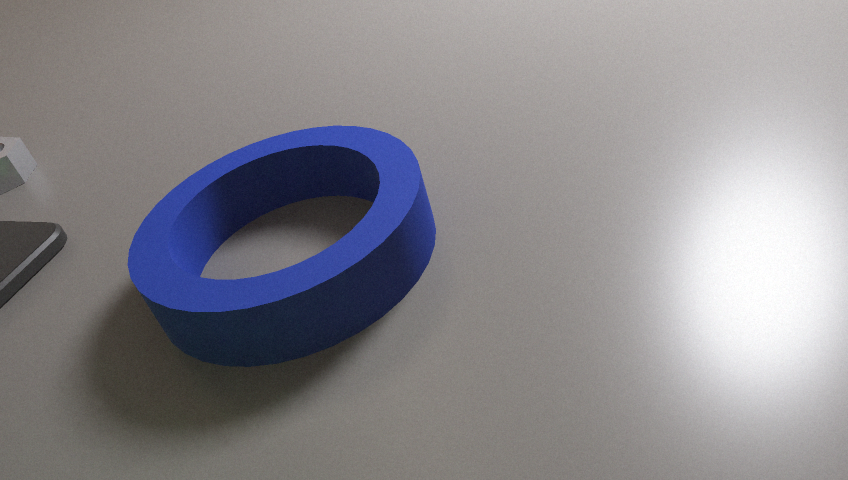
Operator: Distance, the spot at (x=246, y=352) to the spot at (x=301, y=60)? I need it in meters. A rough figure will do.
Robot: 0.24
Operator: Please identify which of the spot at (x=808, y=313) and the spot at (x=246, y=352) is nearest the camera.
Robot: spot at (x=808, y=313)
Operator: What's the range from the camera to the spot at (x=293, y=267)? I need it in meters. A rough figure will do.
Robot: 0.22
Operator: What's the distance from my viewpoint to the spot at (x=707, y=69)? I need it in meters. A rough figure will do.
Robot: 0.30
Operator: I'd like the distance from the camera to the spot at (x=321, y=176). I need it in meters. A rough figure will do.
Robot: 0.29
Operator: The spot at (x=301, y=60) is how far from the camera? I need it in meters. A rough figure will do.
Robot: 0.42
Operator: Give me the direct distance from the spot at (x=707, y=69) to the spot at (x=808, y=313). I need it in meters. A rough figure will do.
Robot: 0.14
Operator: Tell me how far into the scene the spot at (x=395, y=230) sits, measured from the camera. I need it in meters. A rough figure will do.
Robot: 0.22
